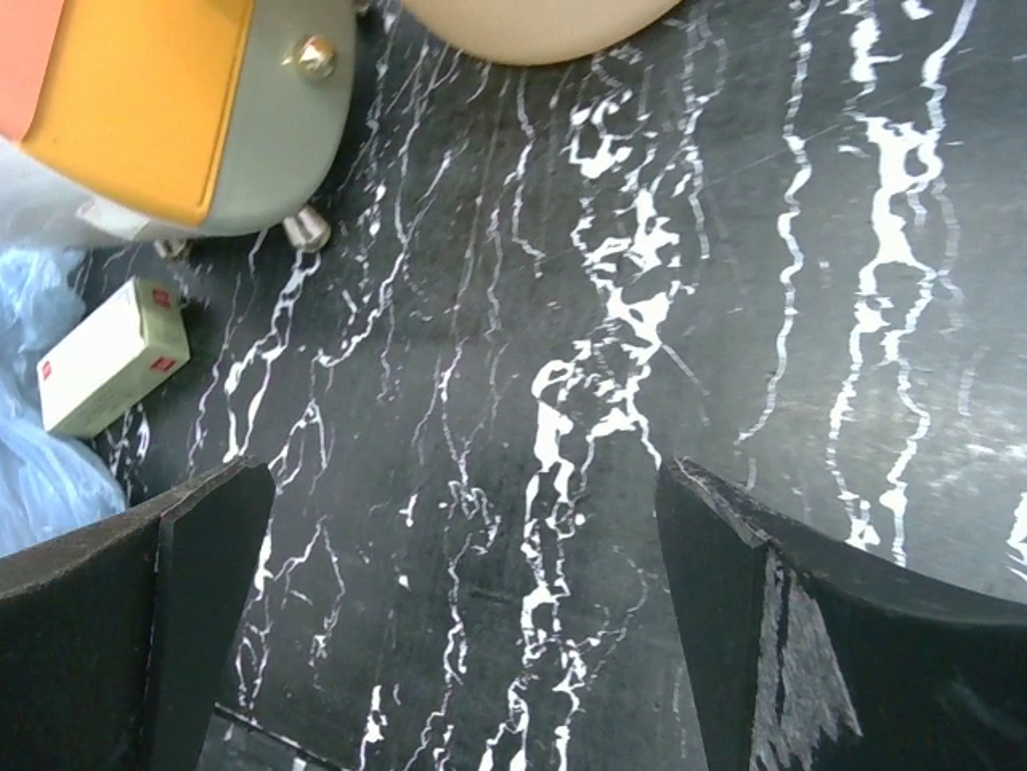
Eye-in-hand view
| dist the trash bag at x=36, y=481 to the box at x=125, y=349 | 0.10 meters |
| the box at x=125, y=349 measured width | 0.06 meters |
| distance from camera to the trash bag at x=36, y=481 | 0.43 meters |
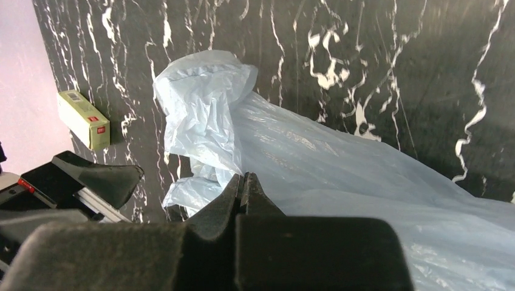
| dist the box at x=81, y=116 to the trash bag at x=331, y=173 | 0.42 meters |
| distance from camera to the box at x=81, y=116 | 0.42 meters |
